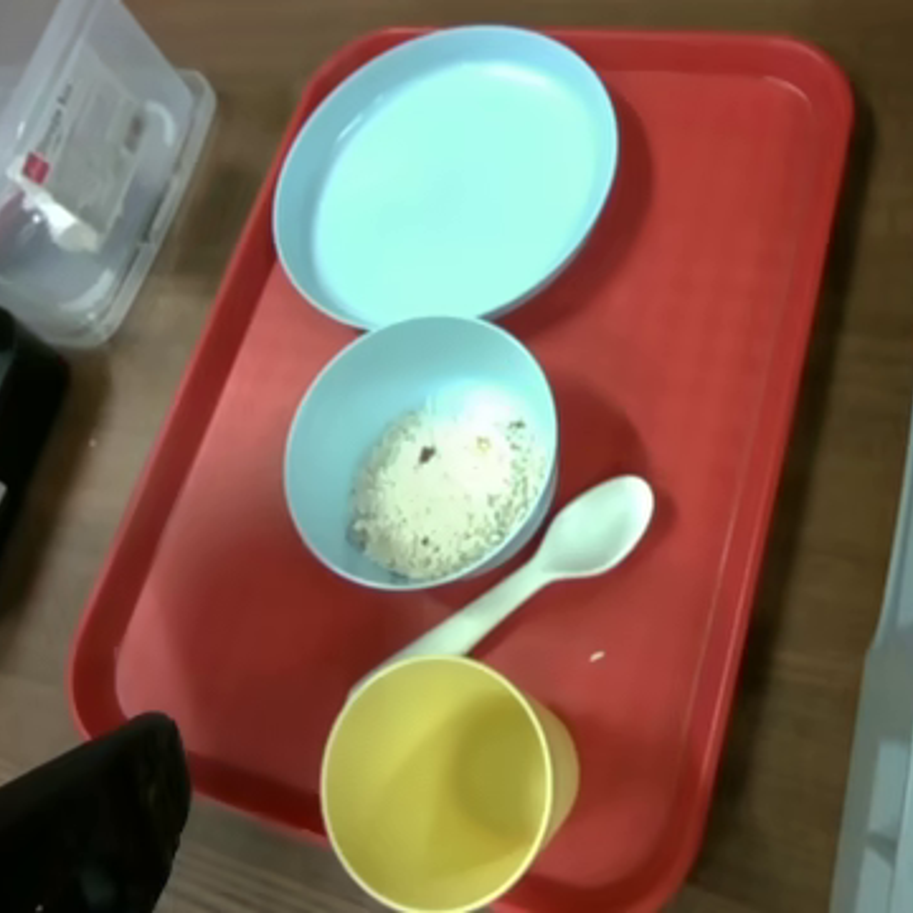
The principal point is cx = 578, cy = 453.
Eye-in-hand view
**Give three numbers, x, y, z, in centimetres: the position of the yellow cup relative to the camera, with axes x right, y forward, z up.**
(-5.1, 32.1, -12.1)

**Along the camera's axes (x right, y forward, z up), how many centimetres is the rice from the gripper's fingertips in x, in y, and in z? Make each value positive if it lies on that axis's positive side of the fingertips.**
(-5.5, 26.9, 2.8)

